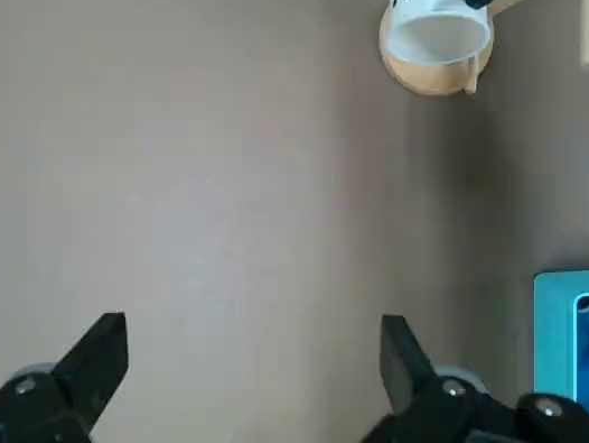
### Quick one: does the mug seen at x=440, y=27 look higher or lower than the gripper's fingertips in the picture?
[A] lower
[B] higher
B

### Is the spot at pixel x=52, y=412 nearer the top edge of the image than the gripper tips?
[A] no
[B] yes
A

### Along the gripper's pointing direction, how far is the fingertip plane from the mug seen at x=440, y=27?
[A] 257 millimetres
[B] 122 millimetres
A

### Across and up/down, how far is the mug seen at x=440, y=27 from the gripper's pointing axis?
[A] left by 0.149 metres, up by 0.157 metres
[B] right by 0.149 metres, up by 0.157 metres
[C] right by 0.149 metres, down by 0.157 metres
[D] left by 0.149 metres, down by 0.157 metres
B

